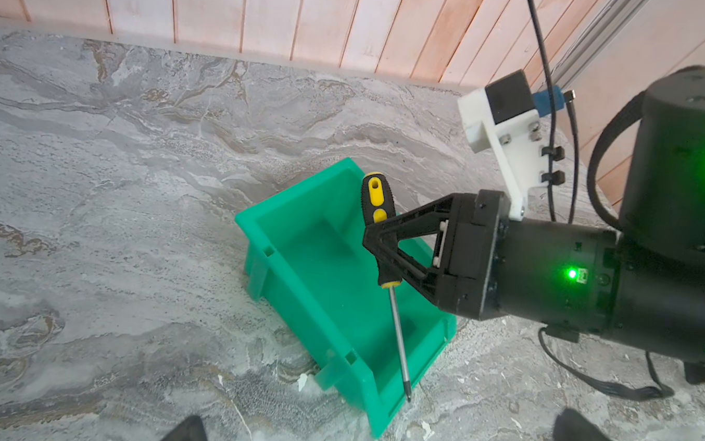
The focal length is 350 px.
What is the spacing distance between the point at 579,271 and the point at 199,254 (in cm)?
28.9

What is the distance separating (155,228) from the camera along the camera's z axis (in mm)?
317

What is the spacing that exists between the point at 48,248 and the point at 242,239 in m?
0.136

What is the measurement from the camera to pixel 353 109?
0.486 m

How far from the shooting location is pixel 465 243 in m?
0.188

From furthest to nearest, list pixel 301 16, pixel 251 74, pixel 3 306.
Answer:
pixel 301 16
pixel 251 74
pixel 3 306

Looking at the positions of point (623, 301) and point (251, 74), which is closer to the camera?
point (623, 301)

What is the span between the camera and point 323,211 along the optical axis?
1.161 ft

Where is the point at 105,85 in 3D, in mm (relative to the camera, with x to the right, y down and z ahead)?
(-243, -125, 375)

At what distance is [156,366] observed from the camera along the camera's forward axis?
0.266m

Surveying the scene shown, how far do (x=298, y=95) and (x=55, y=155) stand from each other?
0.821ft

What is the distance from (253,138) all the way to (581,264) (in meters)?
0.341

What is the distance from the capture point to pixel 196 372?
0.888 ft

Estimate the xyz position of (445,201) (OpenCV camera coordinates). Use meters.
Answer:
(0.058, -0.010, 0.212)

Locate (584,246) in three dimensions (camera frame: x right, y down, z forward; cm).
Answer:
(12.1, 1.3, 17.1)

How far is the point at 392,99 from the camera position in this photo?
53.0cm

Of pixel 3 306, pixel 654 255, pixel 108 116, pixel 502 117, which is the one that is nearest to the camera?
pixel 654 255

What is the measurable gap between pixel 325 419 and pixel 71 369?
0.179 metres

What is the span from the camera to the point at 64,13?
412 millimetres

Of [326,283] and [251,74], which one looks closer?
[326,283]

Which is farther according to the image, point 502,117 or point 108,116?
point 108,116

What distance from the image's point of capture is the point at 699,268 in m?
0.138

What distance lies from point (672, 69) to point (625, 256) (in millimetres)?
634
